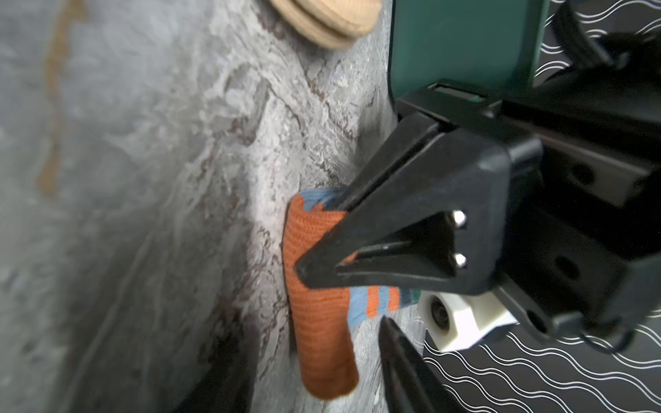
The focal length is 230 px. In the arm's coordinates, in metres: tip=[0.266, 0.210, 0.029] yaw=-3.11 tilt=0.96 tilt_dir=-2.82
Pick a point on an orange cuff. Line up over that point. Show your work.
Orange cuff: pixel (322, 321)
Spot straight below the gripper: (276, 311)
Offset right in the image ≈ 0.010 m
Offset up in the image ≈ -0.003 m
Image right, in the arm's axes = (cos(yaw), sin(yaw)) = (cos(-3.11), sin(-3.11)) = (-1.000, -0.032)
Image up, in the arm's axes = (-sin(yaw), cos(yaw)) = (0.032, -1.000)
Move = offset right · image right + offset up · image up = 0.010 · (-1.000, -0.032) + (-0.003) · (0.032, -1.000) = (-0.010, 0.003) m
Target = tip + move = (0.266, 0.210) + (-0.010, 0.003) = (0.256, 0.213) m
Length of the move = √((-0.010)² + 0.003²) = 0.010 m
Lined up to begin with (within 0.02 m)? 0.010 < 0.02, so yes
